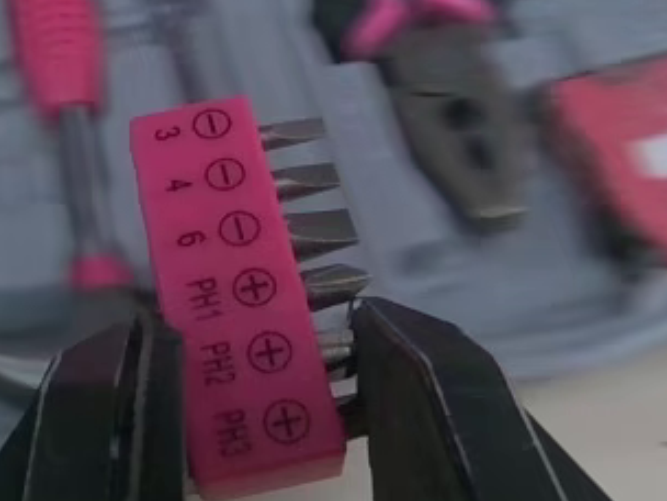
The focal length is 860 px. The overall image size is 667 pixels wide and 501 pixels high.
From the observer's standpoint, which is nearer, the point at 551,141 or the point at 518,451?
the point at 518,451

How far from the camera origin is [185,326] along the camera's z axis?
0.317 feet

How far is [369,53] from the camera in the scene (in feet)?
0.688

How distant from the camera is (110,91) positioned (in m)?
0.201

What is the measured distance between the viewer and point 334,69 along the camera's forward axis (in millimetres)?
205

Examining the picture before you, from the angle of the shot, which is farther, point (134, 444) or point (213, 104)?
point (213, 104)

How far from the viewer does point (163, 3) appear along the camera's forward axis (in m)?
0.218

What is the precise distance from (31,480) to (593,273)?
0.492ft

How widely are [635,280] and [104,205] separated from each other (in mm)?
113

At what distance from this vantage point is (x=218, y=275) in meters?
0.100

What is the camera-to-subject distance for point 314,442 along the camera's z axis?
0.093 meters

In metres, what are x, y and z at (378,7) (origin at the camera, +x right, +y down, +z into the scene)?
(0.010, -0.059, 0.213)

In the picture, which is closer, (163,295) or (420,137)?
(163,295)

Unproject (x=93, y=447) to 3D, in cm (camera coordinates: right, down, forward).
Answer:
(-1.9, 1.5, 6.6)

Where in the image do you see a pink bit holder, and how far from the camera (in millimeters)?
(231, 291), 99 millimeters

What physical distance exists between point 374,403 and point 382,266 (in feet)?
0.299

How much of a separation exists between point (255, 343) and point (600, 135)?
0.417 ft

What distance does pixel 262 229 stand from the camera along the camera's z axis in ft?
0.335
